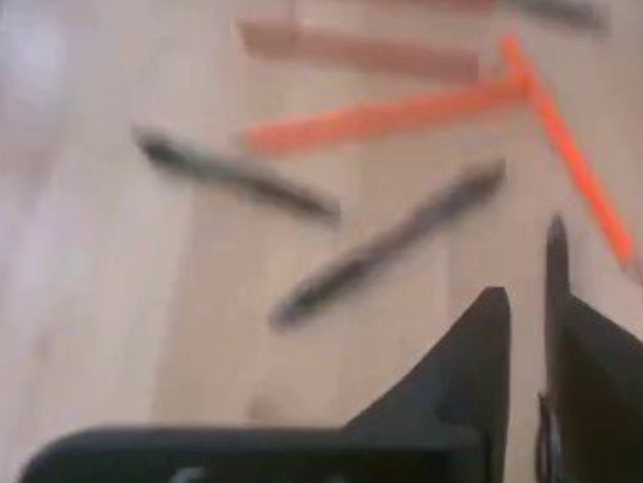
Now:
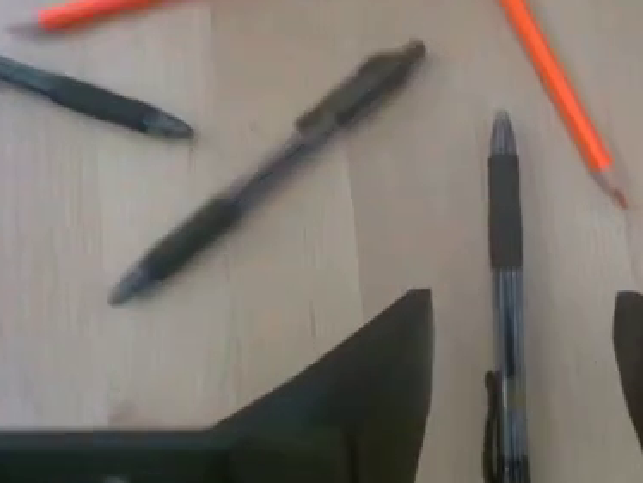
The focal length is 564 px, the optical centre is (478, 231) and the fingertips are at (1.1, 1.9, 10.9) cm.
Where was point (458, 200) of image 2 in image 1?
[523, 271]
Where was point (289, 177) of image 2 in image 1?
[403, 249]
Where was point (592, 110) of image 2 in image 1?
[620, 219]
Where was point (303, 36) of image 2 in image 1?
[422, 160]
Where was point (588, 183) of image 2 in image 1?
[616, 267]
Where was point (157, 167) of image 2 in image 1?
[312, 240]
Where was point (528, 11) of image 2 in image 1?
[577, 154]
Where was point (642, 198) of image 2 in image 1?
out of view
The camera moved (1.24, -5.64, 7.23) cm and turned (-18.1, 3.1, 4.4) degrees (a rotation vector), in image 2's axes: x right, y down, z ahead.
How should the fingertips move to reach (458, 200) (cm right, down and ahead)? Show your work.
Match in image 1: (523, 271)
Lens distortion: small
Without the rotation = (523, 271) rotated by (18.1, -3.1, -4.4) degrees = (489, 88)
Parallax in y = 88 - 200 = -112 px
Pixels from centre = 88 - 231 = -143 px
Depth = (focal length × move down - pixels from centre × move ahead) / parallax = (564 × (-5.64) - (-143) × 7.23) / (-112) = (-3180.96 - (-1033.89)) / (-112) = -2147.07 / (-112) = 19.2 cm
Right of the camera = (x - centre x) × depth / focal length = (458 - 478) × 19.2 / 564 = -0.7 cm
Down from the camera = (y - centre y) × depth / focal length = (200 - 231) × 19.2 / 564 = -1.1 cm
From the fingertips = (right, down, depth) - fingertips = (-0.7, -1.1, 19.2) - (1.1, 1.9, 10.9) = (-1.8, -3.0, 8.3) cm
Would closing now pinch that exact spot? no
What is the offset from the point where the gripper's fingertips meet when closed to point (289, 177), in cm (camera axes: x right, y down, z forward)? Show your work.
Match in image 1: (403, 249)
Lens distortion: small
Without the rotation = (403, 249) rotated by (18.1, -3.1, -4.4) degrees = (362, 73)
Parallax in y = 73 - 177 = -104 px
Pixels from centre = 73 - 231 = -158 px
Depth = (focal length × move down - pixels from centre × move ahead) / parallax = (564 × (-5.64) - (-158) × 7.23) / (-104) = (-3180.96 - (-1142.34)) / (-104) = -2038.62 / (-104) = 19.6 cm
Right of the camera = (x - centre x) × depth / focal length = (289 - 478) × 19.6 / 564 = -6.6 cm
Down from the camera = (y - centre y) × depth / focal length = (177 - 231) × 19.6 / 564 = -1.9 cm
From the fingertips = (right, down, depth) - fingertips = (-6.6, -1.9, 19.6) - (1.1, 1.9, 10.9) = (-7.7, -3.8, 8.7) cm
Would closing now pinch that exact spot? no
